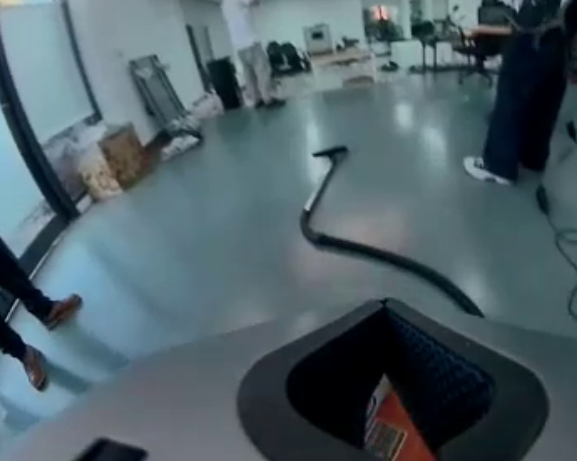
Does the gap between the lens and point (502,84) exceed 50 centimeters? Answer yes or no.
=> yes
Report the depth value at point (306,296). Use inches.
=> ~36.5 inches
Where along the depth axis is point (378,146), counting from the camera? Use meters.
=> ~1.562 meters
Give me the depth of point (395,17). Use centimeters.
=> ~553.4 centimeters
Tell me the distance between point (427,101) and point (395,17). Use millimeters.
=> ~6530 millimeters
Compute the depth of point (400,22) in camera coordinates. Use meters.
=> ~5.602 meters
